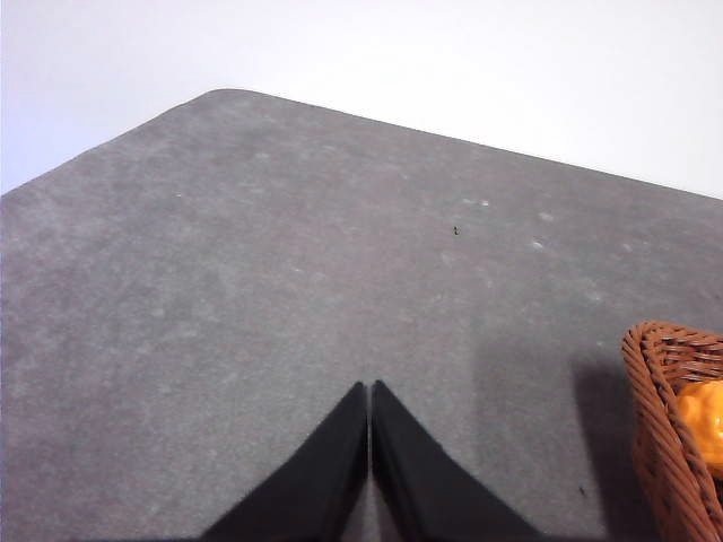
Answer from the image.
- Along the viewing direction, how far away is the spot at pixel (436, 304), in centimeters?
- 38.0 cm
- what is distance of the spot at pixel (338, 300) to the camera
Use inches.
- 14.2 in
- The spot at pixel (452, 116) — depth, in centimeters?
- 71.9 cm
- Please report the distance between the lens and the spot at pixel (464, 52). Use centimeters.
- 67.4 cm
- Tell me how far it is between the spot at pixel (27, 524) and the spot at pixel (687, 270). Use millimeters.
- 544 mm
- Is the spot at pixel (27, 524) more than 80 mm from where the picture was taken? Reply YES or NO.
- YES
